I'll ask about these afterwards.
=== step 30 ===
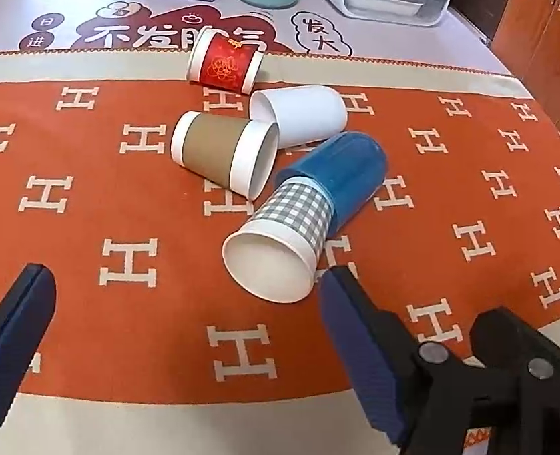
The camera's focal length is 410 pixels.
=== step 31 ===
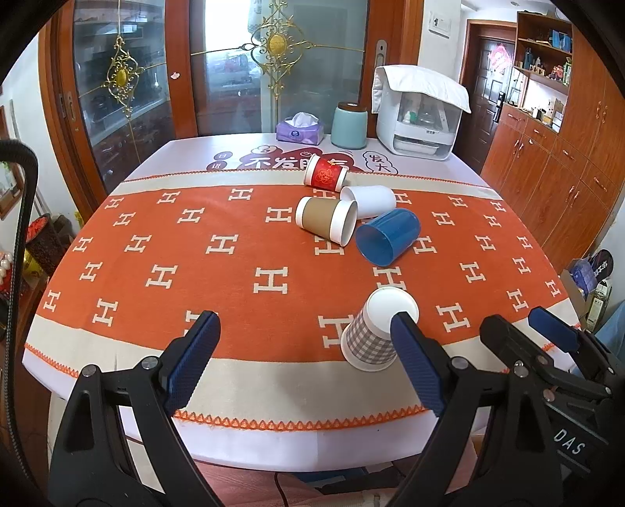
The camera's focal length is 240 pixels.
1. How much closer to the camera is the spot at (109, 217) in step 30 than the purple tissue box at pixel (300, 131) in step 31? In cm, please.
33.6
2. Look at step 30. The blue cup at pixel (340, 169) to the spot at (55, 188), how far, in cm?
26.6
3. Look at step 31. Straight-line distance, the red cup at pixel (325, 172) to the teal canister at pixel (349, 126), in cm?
28.8
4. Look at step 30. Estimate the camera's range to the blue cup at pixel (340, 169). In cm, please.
35.3
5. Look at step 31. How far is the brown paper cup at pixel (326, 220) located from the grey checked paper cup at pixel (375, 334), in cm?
19.8
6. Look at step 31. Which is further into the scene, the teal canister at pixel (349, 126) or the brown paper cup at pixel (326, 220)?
teal canister
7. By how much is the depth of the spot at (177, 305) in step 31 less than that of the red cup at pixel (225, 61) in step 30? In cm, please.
14.6
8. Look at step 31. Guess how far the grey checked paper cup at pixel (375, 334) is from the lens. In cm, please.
20.3
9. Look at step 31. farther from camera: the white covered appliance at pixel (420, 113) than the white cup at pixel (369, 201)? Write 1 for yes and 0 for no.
1
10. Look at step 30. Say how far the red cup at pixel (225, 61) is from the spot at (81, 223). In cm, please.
24.4
